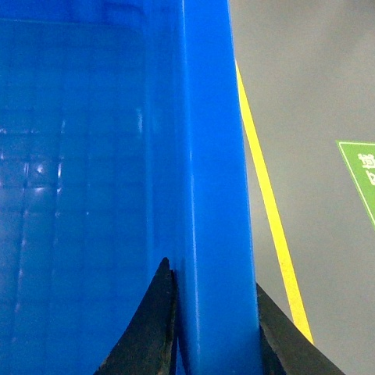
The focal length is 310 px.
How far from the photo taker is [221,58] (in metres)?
0.084

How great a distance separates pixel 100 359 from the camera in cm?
19.5

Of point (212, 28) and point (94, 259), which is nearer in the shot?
point (212, 28)

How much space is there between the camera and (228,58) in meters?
0.085

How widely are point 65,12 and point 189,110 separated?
0.824 feet

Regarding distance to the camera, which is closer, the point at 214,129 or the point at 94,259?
the point at 214,129

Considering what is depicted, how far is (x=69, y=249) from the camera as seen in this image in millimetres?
214

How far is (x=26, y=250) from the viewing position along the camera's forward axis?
0.210 meters

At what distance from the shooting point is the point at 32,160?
0.229 m

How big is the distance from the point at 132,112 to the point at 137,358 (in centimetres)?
21.7

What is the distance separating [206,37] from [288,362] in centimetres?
8.0

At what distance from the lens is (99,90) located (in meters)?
0.251

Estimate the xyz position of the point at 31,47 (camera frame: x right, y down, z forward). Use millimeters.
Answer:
(-127, -115, 251)

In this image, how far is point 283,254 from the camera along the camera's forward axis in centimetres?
125.1

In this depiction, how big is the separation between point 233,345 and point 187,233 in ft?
0.084

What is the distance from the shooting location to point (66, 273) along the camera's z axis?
20.9cm

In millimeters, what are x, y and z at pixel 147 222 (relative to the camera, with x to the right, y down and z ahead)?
(-29, 26, 230)

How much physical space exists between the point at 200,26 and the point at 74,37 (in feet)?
0.710

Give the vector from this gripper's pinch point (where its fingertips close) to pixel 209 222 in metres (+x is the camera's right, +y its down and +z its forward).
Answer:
(0.001, -0.016, -0.029)

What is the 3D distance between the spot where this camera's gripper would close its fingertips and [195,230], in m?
0.033

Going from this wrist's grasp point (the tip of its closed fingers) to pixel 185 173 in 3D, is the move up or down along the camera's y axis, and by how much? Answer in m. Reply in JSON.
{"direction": "up", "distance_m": 0.028}

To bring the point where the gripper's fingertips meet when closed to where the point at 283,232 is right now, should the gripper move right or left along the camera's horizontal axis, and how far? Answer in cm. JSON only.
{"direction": "right", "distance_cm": 38.8}

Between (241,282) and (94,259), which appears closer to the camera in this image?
(241,282)

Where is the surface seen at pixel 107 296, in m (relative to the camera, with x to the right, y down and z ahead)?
(-0.055, 0.074, 0.210)
